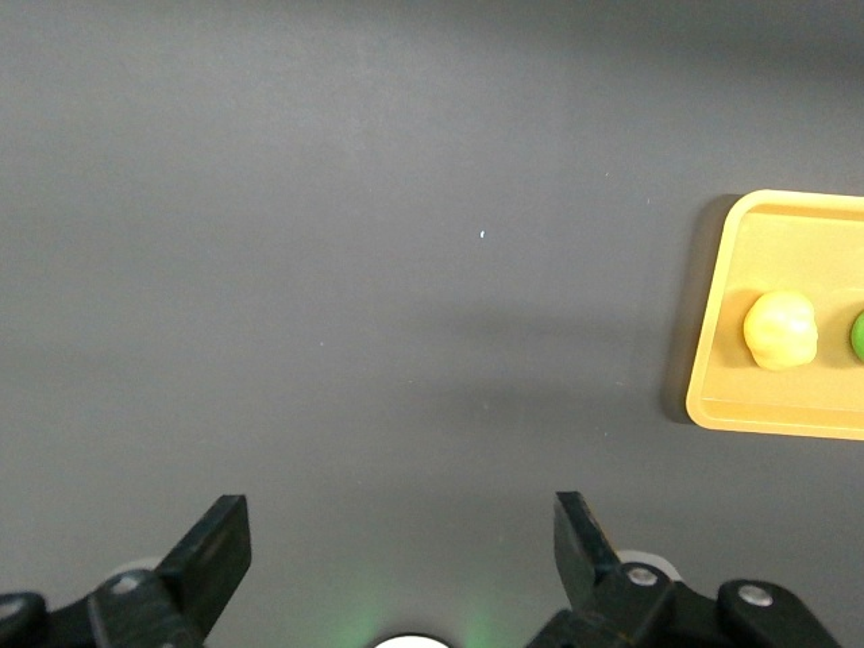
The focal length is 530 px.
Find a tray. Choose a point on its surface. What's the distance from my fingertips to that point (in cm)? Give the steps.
Where the fingertips would meet: at (403, 527), depth ≈ 16.4 cm
Tray: at (787, 239), depth ≈ 55.5 cm
Ahead = object depth − fingertip depth = 55.5 − 16.4 = 39.1 cm
Right of the fingertips ≈ 38.7 cm
Down from the fingertips ≈ -15.9 cm
Total distance = √(ahead² + right² + down²) = √(39.1² + 38.7² + (-15.9)²) = 57.3 cm
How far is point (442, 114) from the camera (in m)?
0.53
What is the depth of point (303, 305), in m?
0.59
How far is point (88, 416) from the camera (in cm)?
63.5
